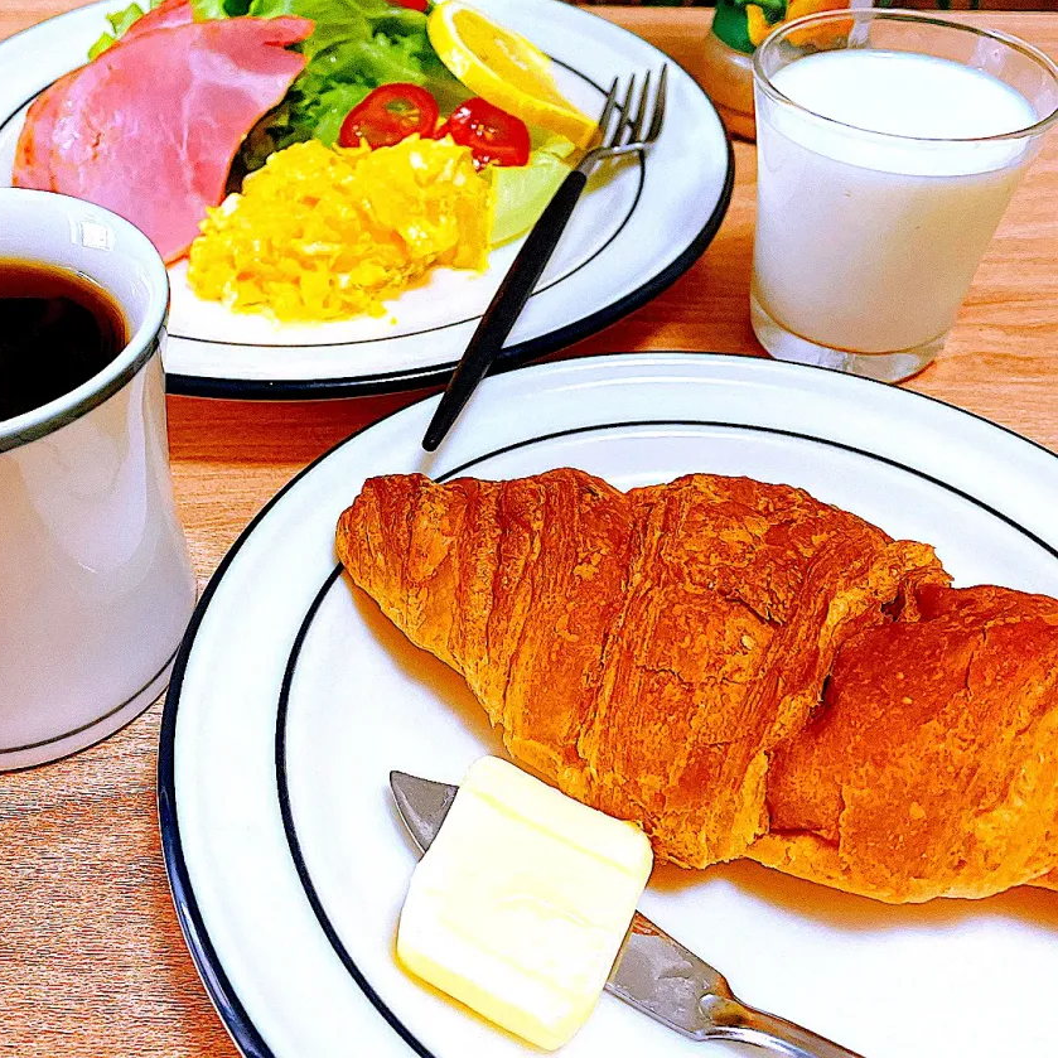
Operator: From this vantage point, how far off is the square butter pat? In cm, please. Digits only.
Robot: 30
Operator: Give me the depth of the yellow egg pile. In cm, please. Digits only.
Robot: 43
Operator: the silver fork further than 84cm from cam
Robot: No
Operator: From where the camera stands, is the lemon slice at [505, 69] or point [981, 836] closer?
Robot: point [981, 836]
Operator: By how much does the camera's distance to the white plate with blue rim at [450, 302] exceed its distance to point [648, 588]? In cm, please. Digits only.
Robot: 11
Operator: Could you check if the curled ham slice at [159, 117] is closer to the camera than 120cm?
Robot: Yes
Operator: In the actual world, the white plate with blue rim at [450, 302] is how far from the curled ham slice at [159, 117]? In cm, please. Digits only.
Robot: 10
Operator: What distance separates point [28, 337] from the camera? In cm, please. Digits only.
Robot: 33
